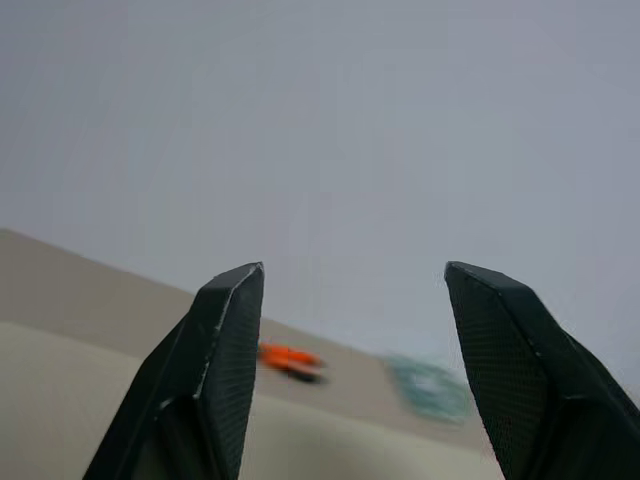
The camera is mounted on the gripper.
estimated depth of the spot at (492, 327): 7.6 centimeters.
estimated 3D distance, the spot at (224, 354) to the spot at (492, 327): 5.0 centimeters.
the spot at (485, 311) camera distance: 7.9 centimeters.
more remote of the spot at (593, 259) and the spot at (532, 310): The spot at (593, 259).
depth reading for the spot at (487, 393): 7.9 centimeters.
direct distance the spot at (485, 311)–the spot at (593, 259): 92.0 centimeters.
